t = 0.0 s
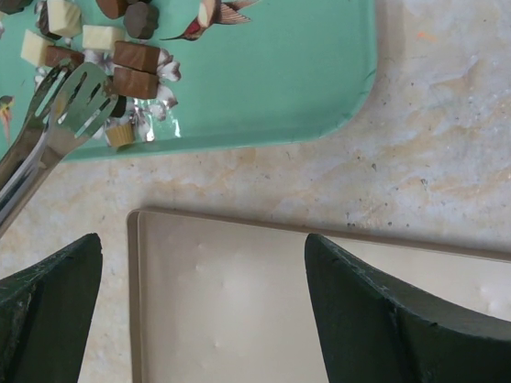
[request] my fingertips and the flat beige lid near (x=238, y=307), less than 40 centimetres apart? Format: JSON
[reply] {"answer": true}
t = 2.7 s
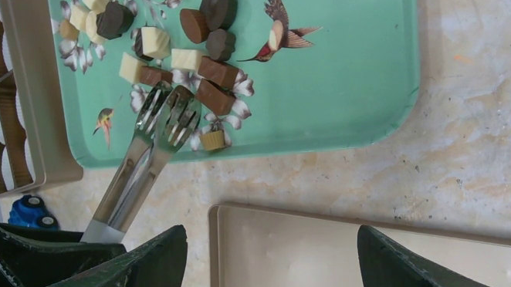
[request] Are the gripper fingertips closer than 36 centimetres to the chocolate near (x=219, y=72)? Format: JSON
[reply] {"answer": true}
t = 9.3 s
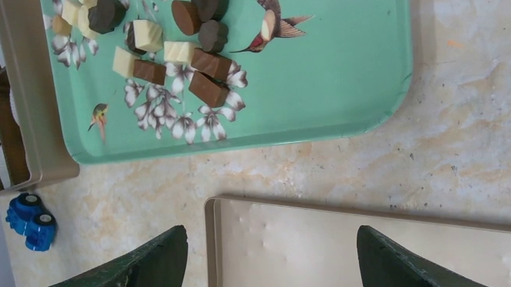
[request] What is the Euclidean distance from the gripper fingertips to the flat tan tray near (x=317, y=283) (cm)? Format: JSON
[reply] {"answer_cm": 17}
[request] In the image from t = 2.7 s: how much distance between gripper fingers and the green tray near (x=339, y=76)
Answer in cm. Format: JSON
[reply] {"answer_cm": 17}
